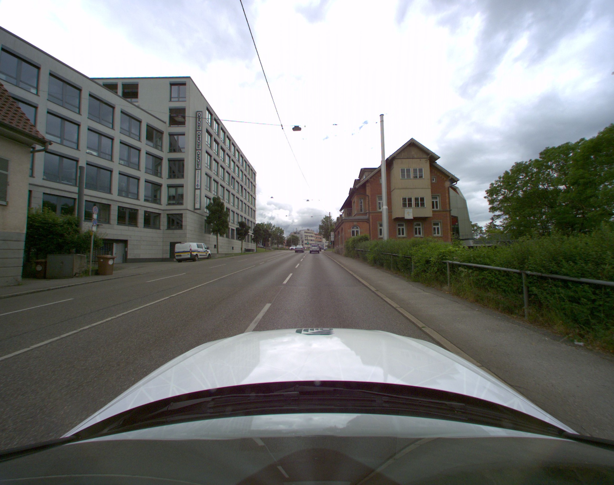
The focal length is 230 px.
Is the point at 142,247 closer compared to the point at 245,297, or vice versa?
the point at 245,297

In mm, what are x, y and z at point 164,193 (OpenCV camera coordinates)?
(-18576, -5986, 29160)

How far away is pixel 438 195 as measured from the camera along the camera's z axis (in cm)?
2880

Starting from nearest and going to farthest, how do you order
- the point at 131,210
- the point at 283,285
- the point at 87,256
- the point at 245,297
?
the point at 245,297, the point at 283,285, the point at 87,256, the point at 131,210

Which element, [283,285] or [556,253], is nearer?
[556,253]

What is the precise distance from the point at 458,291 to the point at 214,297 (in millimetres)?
6674

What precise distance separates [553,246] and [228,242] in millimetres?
43721

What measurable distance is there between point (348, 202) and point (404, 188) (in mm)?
10788

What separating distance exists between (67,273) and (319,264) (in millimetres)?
13930

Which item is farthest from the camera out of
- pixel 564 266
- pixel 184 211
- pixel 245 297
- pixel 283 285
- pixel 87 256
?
pixel 184 211

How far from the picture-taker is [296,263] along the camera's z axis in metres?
18.2

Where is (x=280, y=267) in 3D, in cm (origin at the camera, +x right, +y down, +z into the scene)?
(-201, 170, 1479)

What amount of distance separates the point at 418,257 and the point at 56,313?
405 inches

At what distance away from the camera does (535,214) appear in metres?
40.9

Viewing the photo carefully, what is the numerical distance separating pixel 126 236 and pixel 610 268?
3257cm

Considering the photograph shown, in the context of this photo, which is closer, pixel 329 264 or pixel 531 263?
pixel 531 263

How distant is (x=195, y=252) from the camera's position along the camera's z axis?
24.1 m

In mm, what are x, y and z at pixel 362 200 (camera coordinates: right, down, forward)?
(6689, -5198, 29806)

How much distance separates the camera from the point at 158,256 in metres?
28.3

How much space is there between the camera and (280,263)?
18.6 m

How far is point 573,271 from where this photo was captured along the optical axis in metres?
3.58

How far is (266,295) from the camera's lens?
22.2 feet

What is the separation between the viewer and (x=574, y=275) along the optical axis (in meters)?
3.55
